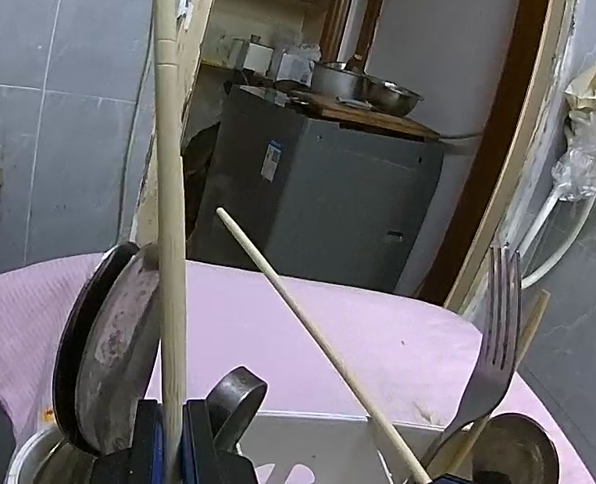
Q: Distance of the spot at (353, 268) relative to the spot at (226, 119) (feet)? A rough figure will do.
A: 2 feet
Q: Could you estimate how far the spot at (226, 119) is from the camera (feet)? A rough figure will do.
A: 5 feet
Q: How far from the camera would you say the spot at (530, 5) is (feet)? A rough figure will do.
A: 3 feet
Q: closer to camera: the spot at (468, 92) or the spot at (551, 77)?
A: the spot at (551, 77)
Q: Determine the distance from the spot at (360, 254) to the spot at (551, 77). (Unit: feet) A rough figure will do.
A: 2 feet
